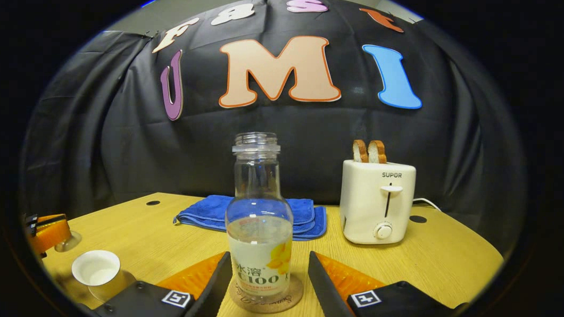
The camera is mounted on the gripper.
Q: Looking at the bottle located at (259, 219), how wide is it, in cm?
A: 5.3 centimetres
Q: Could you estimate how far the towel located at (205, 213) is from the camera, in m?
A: 0.394 metres
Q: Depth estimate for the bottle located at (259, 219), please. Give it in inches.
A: 4.8 inches
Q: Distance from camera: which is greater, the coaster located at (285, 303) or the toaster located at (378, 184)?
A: the toaster
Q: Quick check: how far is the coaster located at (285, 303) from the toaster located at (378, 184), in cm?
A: 23.3 centimetres
